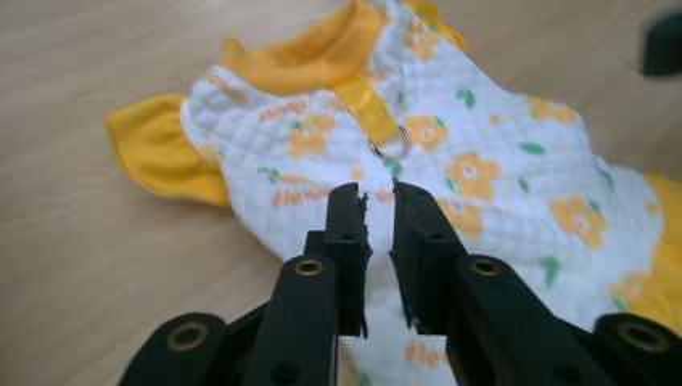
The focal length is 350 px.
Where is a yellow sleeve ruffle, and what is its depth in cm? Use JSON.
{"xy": [160, 161], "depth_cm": 17.5}
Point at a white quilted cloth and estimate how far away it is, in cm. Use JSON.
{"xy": [546, 208], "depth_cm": 18.5}
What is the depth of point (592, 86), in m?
0.26
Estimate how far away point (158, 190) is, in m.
0.17
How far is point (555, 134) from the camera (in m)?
0.20
